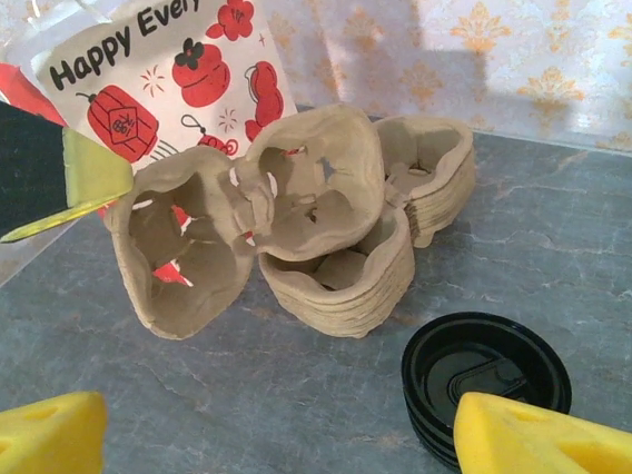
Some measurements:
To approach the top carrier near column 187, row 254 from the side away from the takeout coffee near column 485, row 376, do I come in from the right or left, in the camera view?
Left.
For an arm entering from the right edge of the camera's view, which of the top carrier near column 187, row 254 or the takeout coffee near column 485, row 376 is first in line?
The takeout coffee.
